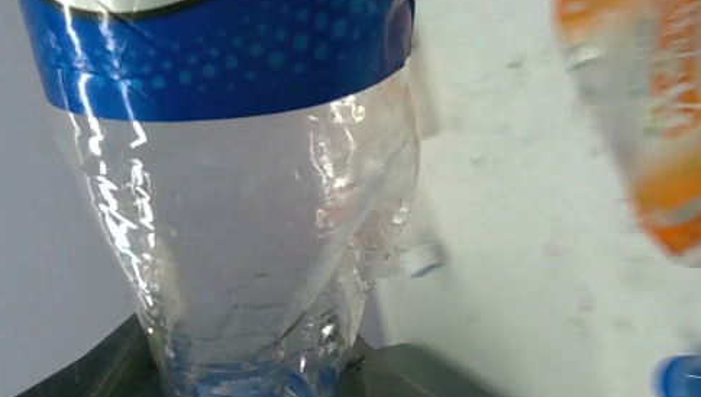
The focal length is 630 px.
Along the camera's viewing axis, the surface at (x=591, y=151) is 38.6cm out.
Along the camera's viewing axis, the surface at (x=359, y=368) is 10.3cm out.
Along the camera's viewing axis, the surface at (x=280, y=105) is 6.8cm out.
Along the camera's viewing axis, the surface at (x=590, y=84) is 29.8cm out.
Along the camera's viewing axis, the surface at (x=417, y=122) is 57.6cm out.
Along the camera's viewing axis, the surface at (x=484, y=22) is 44.9cm out.
